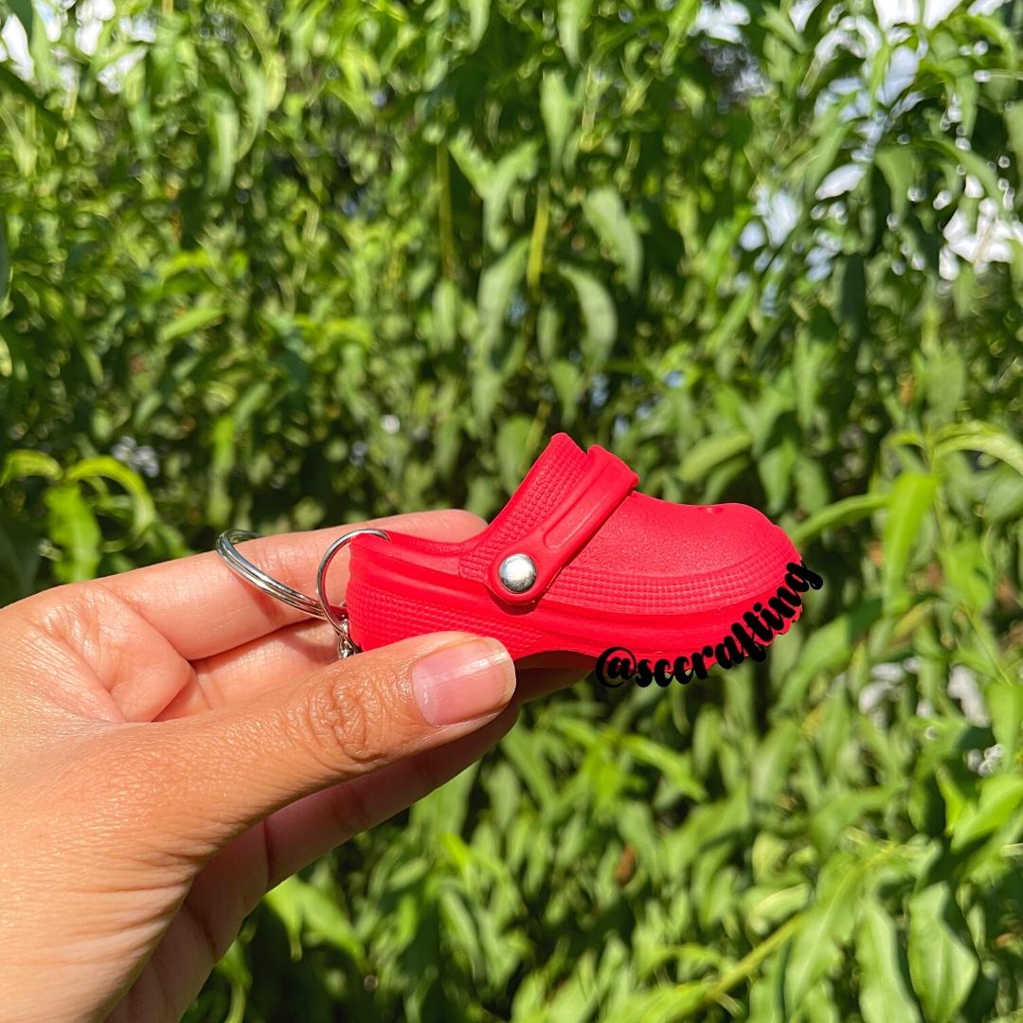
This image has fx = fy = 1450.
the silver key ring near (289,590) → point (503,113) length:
0.11 m.
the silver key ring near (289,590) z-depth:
0.20 m.
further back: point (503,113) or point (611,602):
Point (503,113).
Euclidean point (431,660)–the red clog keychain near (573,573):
0.02 m.
